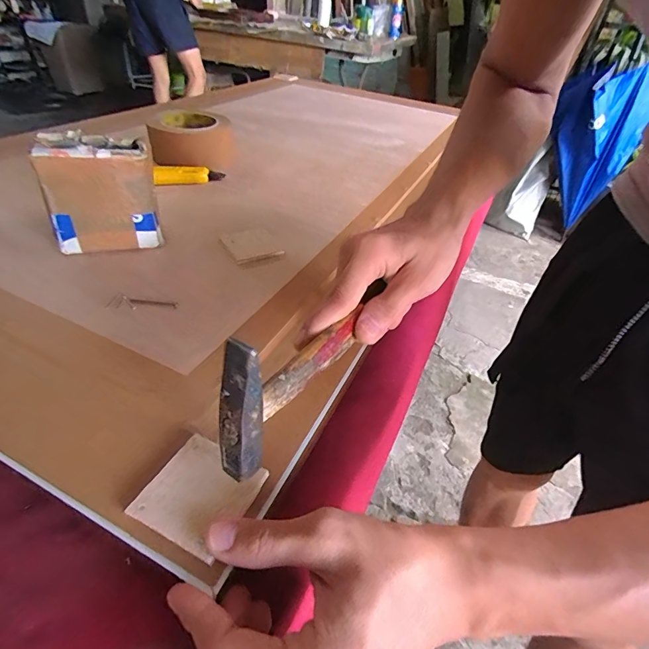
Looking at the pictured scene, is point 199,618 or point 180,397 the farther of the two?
point 180,397

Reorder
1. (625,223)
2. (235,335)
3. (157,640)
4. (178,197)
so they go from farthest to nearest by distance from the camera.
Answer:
(178,197), (625,223), (235,335), (157,640)

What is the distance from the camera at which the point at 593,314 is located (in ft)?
1.335

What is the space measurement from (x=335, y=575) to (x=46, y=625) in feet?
0.452

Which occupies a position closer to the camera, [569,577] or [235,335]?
[569,577]

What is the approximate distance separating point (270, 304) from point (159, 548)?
0.634 feet

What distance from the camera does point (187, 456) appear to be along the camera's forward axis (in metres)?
0.215

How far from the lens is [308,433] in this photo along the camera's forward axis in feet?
0.787

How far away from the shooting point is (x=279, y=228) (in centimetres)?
42.9

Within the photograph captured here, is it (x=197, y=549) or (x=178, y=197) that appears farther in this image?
(x=178, y=197)

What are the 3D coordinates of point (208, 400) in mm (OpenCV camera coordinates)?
(-74, 49, 248)

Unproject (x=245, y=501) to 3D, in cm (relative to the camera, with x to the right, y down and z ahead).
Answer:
(-4.1, 9.2, 20.2)

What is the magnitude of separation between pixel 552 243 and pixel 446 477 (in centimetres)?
159.6

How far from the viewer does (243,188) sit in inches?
20.41

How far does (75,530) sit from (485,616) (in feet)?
0.694

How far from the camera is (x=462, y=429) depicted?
1.180 meters

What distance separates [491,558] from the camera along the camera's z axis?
17.2cm

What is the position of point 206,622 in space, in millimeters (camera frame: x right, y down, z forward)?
(-47, 120, 156)

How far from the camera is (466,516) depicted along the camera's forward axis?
680 millimetres

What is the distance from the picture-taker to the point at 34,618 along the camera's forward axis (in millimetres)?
181

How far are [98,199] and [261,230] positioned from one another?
15.2 cm

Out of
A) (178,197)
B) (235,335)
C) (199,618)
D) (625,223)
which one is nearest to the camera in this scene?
(199,618)

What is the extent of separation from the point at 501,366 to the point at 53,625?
1.618 ft
